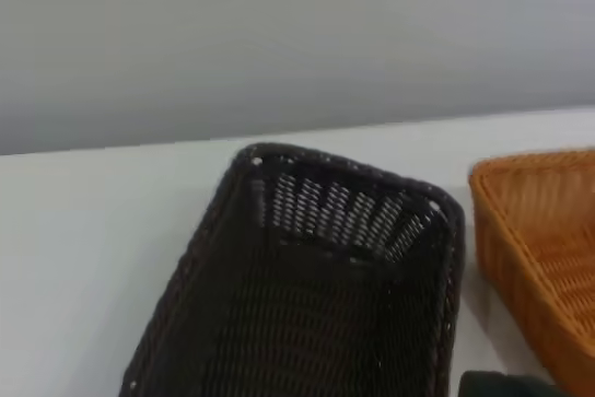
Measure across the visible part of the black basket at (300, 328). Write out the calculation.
Actual size ≈ 20.5 cm
Edges: (164, 291), (449, 370)
Size in the image = √((449 − 164)² + (370 − 291)²) = 296 px
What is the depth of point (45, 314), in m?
0.58
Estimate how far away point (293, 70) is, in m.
0.81
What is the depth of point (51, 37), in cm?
70.5
